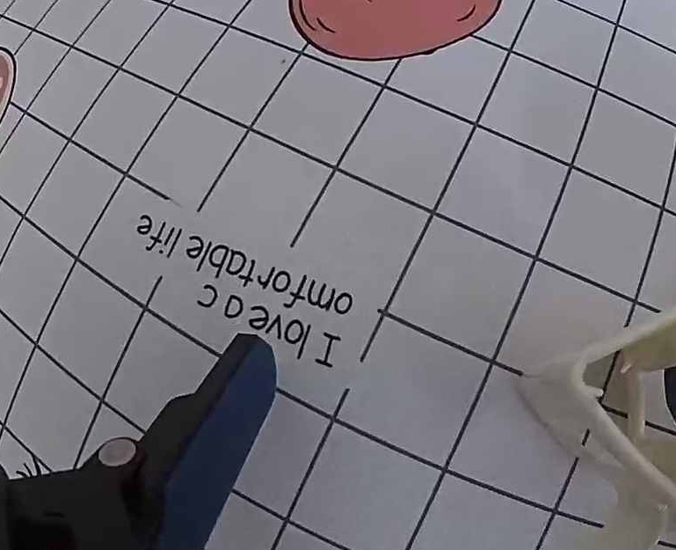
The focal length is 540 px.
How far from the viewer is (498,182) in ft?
0.455

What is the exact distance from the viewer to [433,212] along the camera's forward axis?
139 millimetres

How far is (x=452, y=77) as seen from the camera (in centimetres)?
14.9

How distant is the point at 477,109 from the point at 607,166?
4.1 cm

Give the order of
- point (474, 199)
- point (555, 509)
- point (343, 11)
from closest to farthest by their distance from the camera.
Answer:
point (555, 509) < point (474, 199) < point (343, 11)

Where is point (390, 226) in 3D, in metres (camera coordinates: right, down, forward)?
(0.014, -0.013, 0.140)

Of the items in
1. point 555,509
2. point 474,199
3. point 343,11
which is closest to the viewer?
point 555,509

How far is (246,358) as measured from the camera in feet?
0.360

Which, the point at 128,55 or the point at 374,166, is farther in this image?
the point at 128,55

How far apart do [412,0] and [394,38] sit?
0.017 m

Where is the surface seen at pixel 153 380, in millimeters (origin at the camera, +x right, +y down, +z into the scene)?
(-51, 29, 139)

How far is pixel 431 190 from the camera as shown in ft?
0.462

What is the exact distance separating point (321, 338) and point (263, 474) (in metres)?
0.038

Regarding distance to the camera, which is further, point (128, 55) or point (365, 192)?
point (128, 55)

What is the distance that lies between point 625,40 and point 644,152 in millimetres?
42

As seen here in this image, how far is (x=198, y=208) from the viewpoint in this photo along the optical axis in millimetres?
149

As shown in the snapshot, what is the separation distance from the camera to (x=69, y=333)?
0.145 meters

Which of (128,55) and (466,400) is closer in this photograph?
(466,400)

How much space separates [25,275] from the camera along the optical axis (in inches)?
5.99

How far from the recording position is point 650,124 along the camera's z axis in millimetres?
136

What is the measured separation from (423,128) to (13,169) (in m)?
0.141

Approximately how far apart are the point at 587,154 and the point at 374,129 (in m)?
0.061

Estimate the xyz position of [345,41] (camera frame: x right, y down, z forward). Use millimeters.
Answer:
(0, -71, 156)
